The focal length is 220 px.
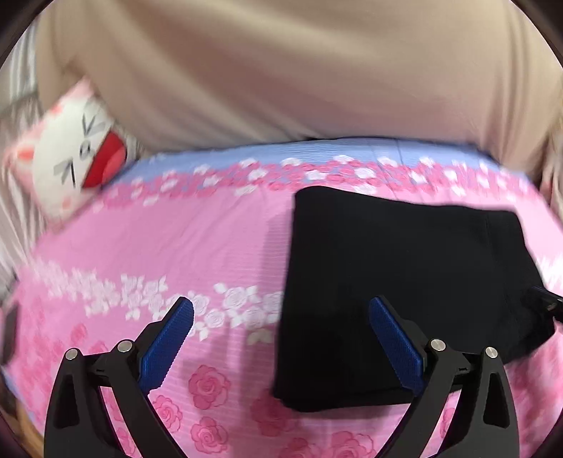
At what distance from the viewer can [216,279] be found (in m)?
0.211

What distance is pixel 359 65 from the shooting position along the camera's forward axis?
26.4 cm

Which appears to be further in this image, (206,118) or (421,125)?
(206,118)

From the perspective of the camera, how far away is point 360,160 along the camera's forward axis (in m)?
0.390

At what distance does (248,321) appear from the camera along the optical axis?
17.5 centimetres

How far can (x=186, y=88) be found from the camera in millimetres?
354

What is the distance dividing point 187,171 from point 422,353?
484mm

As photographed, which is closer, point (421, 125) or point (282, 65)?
point (282, 65)

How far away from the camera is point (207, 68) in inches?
12.32

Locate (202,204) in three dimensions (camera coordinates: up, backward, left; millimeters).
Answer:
(39, -326, 123)

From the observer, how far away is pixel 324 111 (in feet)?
1.201

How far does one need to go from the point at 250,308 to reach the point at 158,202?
0.282m

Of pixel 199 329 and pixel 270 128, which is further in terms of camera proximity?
pixel 270 128

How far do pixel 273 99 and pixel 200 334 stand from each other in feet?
1.267

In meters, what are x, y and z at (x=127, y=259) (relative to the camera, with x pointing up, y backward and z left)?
(-0.040, -0.245, 0.209)

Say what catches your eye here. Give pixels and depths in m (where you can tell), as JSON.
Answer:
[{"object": "pink bedsheet", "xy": [172, 247], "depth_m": 0.255}, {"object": "folded black pants", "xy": [404, 276]}]

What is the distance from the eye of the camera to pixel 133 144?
0.485 metres

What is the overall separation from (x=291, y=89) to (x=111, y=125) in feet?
1.561
